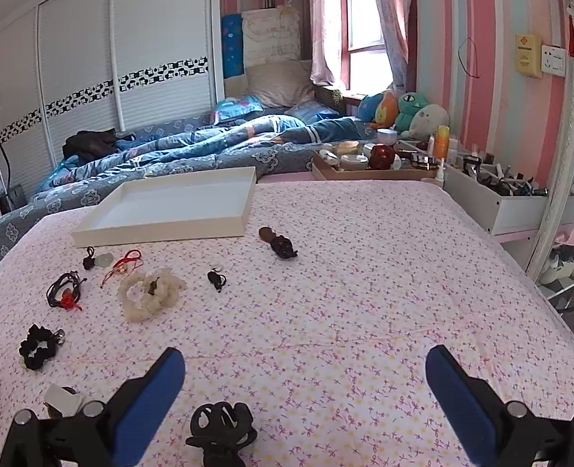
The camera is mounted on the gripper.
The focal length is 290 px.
> Estimate the distance between the camera and the small black charm at pixel (217,279).
roughly 34.4 centimetres
> distance from the surface at (247,299) to the cream scrunchie at pixel (148,294)?
roughly 12.1 centimetres
> Let me know how far beyond the surface at (243,301) the surface at (130,61) sits along the viewing direction.
roughly 181.3 centimetres
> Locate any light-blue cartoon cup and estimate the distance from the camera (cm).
light-blue cartoon cup not visible
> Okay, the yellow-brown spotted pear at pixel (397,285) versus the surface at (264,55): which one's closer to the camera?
can't see any yellow-brown spotted pear
> which is deeper the surface at (115,151) or the surface at (78,307)
the surface at (115,151)
